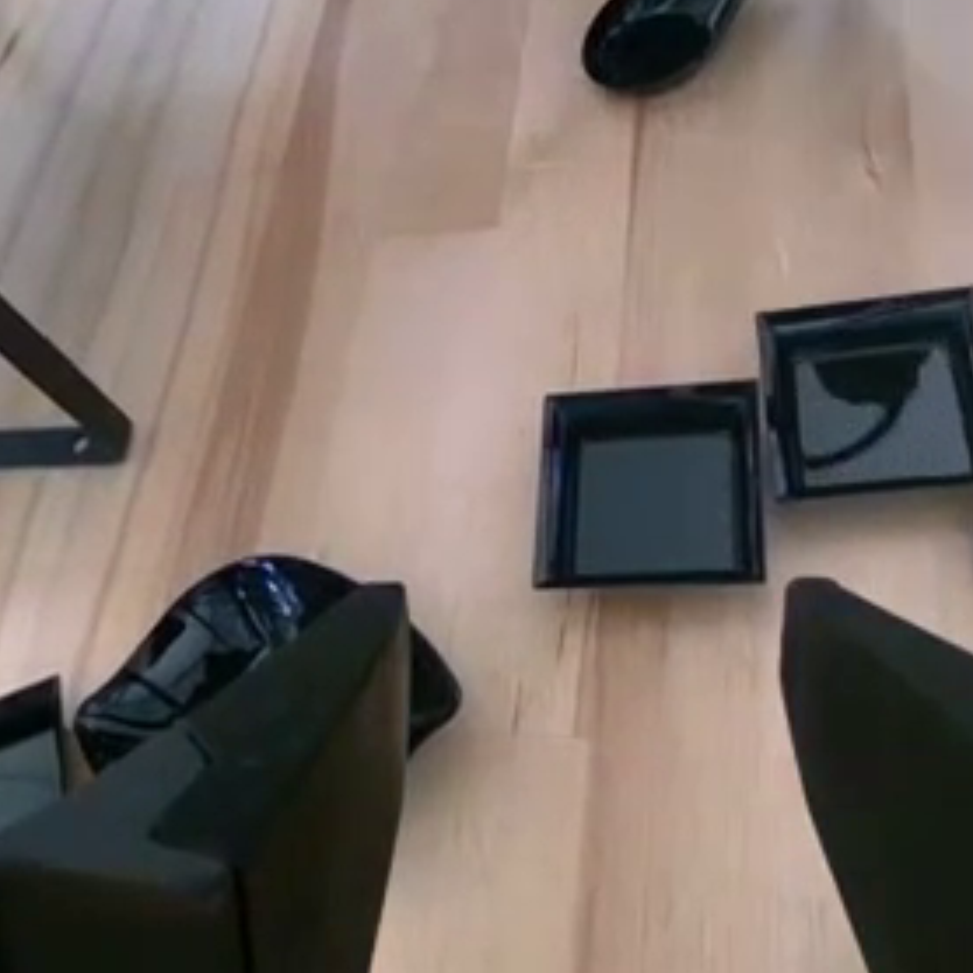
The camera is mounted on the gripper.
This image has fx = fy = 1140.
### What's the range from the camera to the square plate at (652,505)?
roughly 32.3 centimeters

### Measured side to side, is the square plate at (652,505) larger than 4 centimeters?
yes

